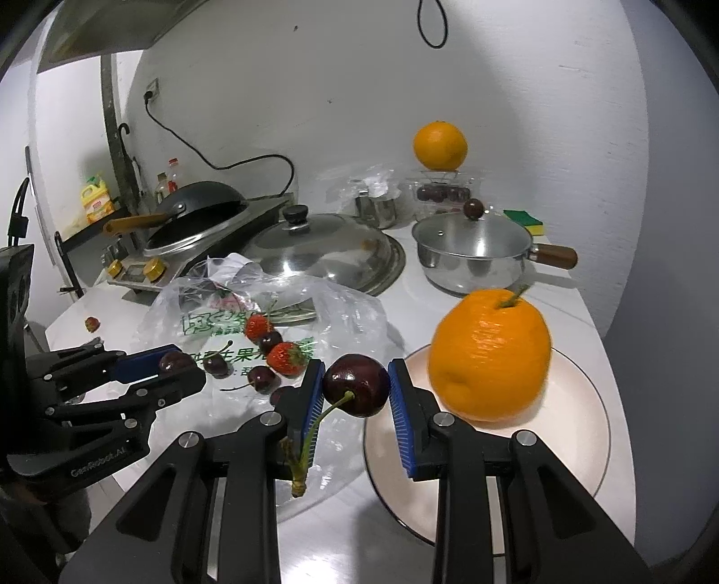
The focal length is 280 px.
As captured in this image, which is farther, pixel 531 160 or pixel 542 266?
pixel 531 160

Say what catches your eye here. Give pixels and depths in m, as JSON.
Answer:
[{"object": "orange", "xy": [490, 355], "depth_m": 0.144}, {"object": "pink plate", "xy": [566, 431], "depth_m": 0.146}]

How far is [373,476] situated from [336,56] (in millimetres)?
736

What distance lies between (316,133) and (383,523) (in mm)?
722

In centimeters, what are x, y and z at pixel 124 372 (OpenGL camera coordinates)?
(-15.3, -5.2, -13.0)

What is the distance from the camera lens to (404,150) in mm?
554

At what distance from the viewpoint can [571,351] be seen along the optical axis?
22.2 cm

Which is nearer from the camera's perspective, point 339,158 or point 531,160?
point 531,160

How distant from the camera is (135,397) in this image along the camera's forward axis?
0.337ft

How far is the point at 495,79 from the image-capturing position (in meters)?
0.387

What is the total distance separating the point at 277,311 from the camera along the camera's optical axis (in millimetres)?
311

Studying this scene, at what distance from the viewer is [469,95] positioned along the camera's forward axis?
43.1 cm

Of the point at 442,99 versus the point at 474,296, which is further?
the point at 442,99

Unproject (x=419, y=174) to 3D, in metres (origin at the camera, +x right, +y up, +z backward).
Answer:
(0.113, 0.212, -0.453)

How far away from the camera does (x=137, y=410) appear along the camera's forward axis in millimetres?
97

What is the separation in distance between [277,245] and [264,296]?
4.19 inches

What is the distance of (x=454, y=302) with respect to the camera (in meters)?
0.328

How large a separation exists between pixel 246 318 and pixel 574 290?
17.75 inches
